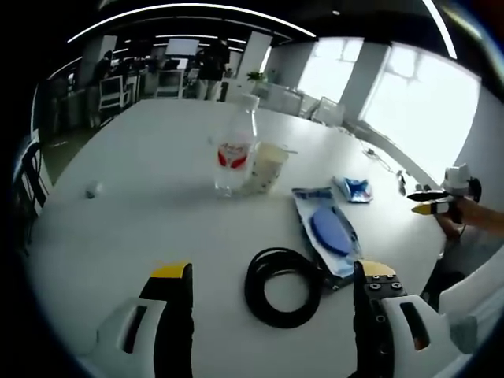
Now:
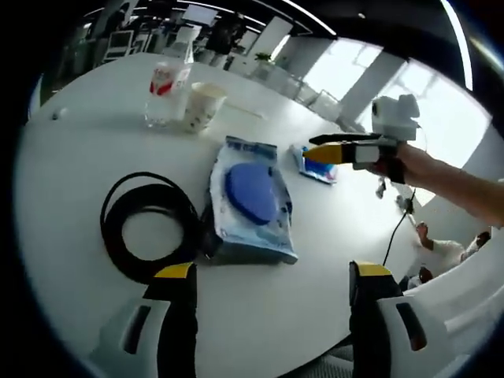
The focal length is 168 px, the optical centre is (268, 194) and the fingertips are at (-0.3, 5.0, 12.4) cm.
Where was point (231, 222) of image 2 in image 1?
[333, 262]
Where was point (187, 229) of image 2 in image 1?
[311, 278]
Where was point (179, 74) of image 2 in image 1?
[250, 147]
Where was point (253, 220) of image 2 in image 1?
[342, 254]
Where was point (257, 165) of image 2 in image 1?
[324, 209]
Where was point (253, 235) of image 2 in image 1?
[346, 265]
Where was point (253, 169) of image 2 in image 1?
[324, 213]
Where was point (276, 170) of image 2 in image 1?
[337, 208]
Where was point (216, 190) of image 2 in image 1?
[314, 242]
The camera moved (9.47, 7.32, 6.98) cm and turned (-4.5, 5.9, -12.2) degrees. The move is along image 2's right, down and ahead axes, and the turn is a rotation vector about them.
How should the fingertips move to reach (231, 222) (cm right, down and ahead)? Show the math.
In image 1: (333, 262)
Lens distortion: too large to triangulate
Estimated depth ≈ 18.6 cm
Right of the camera = (x - centre x) × depth / focal length = (231 - 268) × 18.6 / 168 = -4.1 cm
Down from the camera = (y - centre y) × depth / focal length = (222 - 194) × 18.6 / 168 = 3.1 cm
From the fingertips = (right, down, depth) - fingertips = (-4.1, 3.1, 18.6) - (-0.3, 5.0, 12.4) = (-3.8, -1.9, 6.2) cm
Between the fingers? no
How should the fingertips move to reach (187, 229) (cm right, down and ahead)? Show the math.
In image 1: (311, 278)
Lens distortion: too large to triangulate
Estimated depth ≈ 15.0 cm
Right of the camera ≈ -8.1 cm
Down from the camera ≈ 3.5 cm
From the fingertips = (right, down, depth) - fingertips = (-8.1, 3.5, 15.0) - (-0.3, 5.0, 12.4) = (-7.8, -1.5, 2.6) cm
Between the fingers? no
